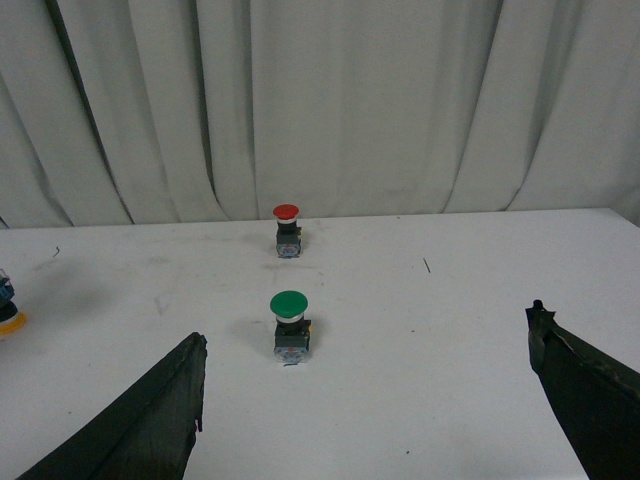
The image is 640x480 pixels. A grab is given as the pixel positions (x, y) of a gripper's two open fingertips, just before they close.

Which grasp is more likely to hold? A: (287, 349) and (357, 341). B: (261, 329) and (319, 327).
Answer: B

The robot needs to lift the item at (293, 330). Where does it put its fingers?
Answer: [[263, 324], [318, 322]]

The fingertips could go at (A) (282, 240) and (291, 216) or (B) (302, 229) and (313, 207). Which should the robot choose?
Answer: A

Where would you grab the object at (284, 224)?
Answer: [[266, 228], [307, 225]]

